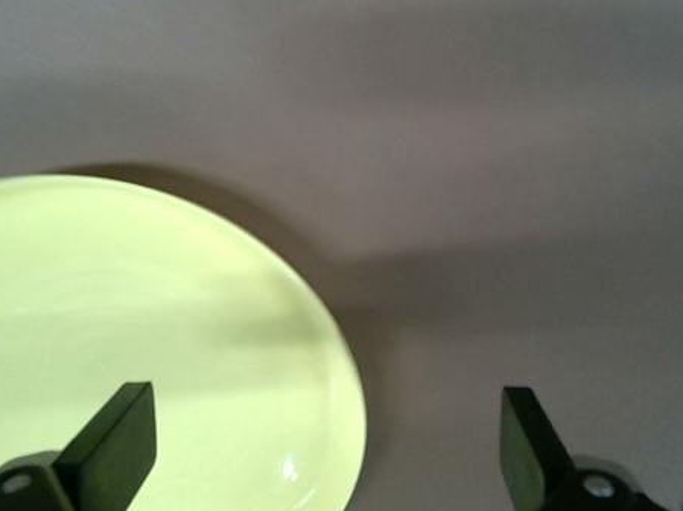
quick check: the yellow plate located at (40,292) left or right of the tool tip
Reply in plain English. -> In this image, the yellow plate sits on the gripper's left.
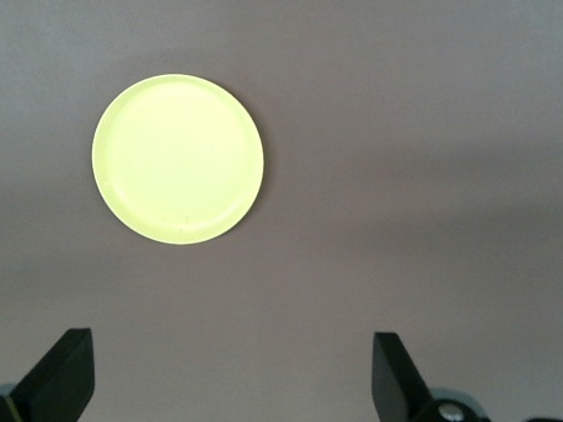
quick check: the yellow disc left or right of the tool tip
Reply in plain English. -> In this image, the yellow disc sits on the gripper's left.
